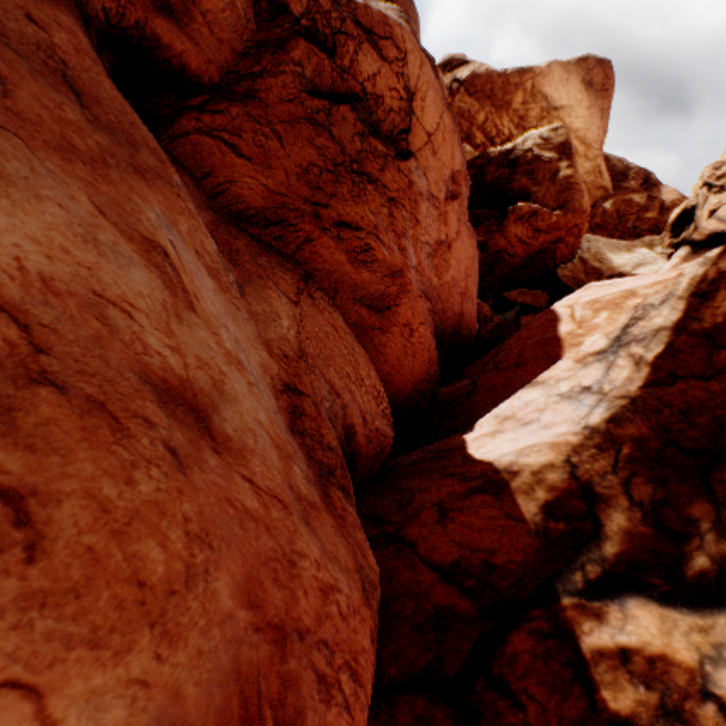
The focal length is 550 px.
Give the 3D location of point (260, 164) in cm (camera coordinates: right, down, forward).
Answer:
(-265, -518, 1397)

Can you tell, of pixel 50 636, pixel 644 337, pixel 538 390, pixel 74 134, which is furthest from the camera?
pixel 538 390

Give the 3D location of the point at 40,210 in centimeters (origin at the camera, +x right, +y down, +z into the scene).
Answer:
(-319, -152, 541)

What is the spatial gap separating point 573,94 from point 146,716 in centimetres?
5769

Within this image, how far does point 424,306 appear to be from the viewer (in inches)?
638

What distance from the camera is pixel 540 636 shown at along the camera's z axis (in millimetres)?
8856

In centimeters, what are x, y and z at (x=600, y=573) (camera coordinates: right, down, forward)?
(397, 348, 926)

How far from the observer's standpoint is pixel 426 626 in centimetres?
883

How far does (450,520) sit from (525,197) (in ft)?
110

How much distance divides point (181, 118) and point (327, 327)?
6929 millimetres

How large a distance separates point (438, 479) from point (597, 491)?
112 inches

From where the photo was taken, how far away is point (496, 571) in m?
9.19

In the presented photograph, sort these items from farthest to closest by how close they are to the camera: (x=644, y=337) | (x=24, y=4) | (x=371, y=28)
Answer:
1. (x=371, y=28)
2. (x=644, y=337)
3. (x=24, y=4)

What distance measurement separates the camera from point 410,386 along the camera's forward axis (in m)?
15.3

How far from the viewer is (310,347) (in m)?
10.2

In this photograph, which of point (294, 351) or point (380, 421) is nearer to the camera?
point (294, 351)

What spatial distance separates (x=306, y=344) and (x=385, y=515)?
3366 mm

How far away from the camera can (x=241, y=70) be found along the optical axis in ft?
52.5

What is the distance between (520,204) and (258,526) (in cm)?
3476

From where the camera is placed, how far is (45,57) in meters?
8.28

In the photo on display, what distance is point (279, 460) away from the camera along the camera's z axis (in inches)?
261

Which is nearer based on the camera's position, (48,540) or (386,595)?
(48,540)
